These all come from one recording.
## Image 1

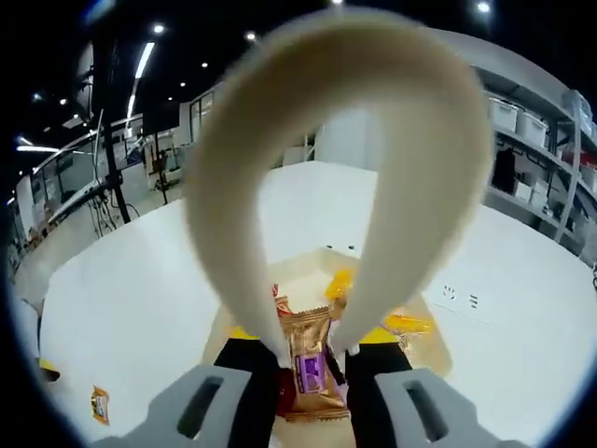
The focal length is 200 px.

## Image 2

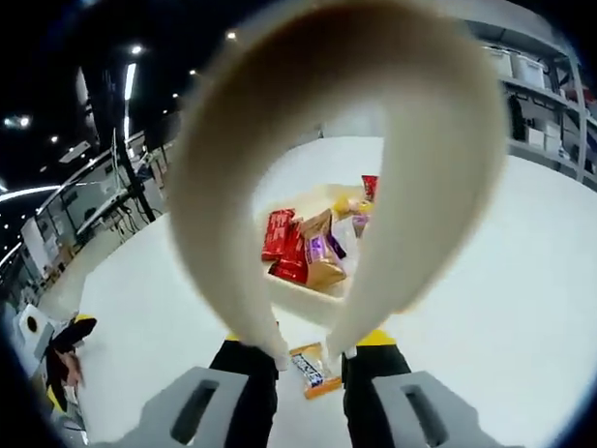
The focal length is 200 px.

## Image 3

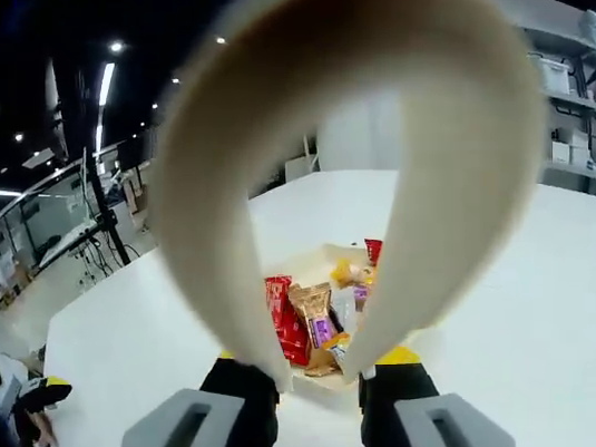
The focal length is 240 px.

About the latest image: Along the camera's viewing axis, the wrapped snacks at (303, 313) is 20.9 cm out.
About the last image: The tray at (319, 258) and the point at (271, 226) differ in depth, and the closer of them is the tray at (319, 258).
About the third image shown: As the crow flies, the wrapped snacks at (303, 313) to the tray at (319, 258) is 13.8 cm.
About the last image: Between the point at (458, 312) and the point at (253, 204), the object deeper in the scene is the point at (253, 204).
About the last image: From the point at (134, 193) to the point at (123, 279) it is 412.4 cm.
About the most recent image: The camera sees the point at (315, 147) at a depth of 267.0 cm.
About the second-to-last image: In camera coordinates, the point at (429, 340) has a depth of 11.7 cm.
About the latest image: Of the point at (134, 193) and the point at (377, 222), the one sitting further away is the point at (134, 193).
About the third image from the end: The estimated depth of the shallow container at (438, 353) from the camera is 11.7 cm.
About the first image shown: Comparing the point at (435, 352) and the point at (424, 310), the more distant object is the point at (424, 310).
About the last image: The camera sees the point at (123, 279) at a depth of 45.0 cm.
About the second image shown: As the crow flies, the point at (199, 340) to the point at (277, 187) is 38.0 cm.
